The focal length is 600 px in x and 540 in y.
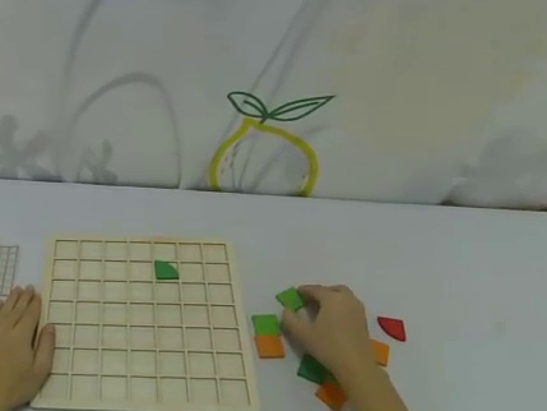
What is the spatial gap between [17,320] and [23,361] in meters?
0.053

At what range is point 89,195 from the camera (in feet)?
2.383

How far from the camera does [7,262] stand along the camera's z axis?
639 millimetres

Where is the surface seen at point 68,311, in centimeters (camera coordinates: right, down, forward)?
(-21.1, 12.7, 61.5)

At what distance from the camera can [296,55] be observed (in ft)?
2.111

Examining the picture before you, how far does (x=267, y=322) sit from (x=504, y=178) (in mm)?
359

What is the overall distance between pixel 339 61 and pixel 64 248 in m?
0.375

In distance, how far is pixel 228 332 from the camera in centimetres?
64.4

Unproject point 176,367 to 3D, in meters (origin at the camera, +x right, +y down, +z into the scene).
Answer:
(-0.096, 0.176, 0.606)

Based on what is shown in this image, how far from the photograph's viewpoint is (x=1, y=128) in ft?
2.176

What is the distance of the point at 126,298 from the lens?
64.5 centimetres

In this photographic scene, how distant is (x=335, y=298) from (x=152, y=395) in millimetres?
204

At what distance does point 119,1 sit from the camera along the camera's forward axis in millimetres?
557

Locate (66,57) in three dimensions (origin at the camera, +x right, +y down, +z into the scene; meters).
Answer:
(-0.214, -0.174, 0.598)

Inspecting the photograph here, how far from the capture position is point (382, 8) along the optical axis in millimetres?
606

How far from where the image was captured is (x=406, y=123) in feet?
2.392
